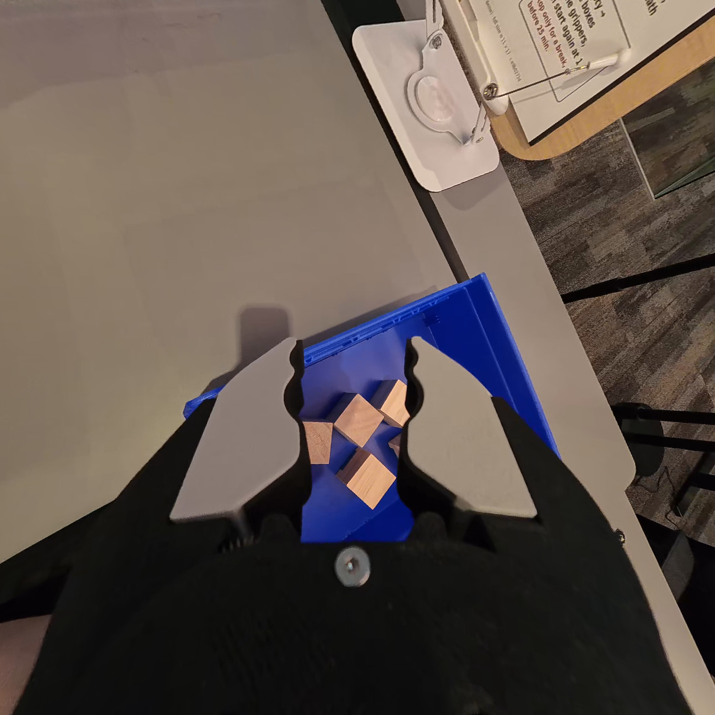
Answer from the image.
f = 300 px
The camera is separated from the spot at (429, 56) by 413 millimetres.
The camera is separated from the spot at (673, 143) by 2138 millimetres.
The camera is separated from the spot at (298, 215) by 337 millimetres.
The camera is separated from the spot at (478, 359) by 340 millimetres.
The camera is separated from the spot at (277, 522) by 60 millimetres.
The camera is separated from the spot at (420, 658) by 41 millimetres.
